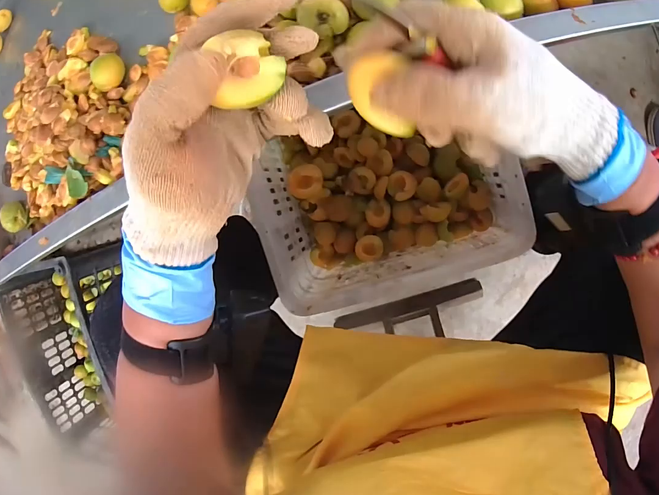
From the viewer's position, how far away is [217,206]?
21.5 centimetres

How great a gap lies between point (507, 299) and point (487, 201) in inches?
12.40

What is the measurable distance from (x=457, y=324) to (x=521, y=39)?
68.5 cm

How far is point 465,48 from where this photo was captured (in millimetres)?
166

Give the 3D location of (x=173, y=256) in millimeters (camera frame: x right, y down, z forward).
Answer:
(-92, 6, 209)

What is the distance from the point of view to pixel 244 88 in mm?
180

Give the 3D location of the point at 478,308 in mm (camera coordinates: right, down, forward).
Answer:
(322, 133, 763)

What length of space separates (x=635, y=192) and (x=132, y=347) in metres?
0.334

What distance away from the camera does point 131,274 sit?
0.679 feet

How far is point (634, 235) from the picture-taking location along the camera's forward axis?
176mm

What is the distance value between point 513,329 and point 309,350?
26.0 centimetres

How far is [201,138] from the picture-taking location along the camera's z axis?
188 millimetres

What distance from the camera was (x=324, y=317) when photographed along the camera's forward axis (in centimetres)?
80.0

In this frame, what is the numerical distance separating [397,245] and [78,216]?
1.543 feet

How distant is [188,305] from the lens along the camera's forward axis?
0.225m

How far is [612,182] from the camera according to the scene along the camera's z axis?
166 mm

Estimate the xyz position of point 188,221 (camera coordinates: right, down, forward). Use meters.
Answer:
(-0.079, -0.014, 0.201)
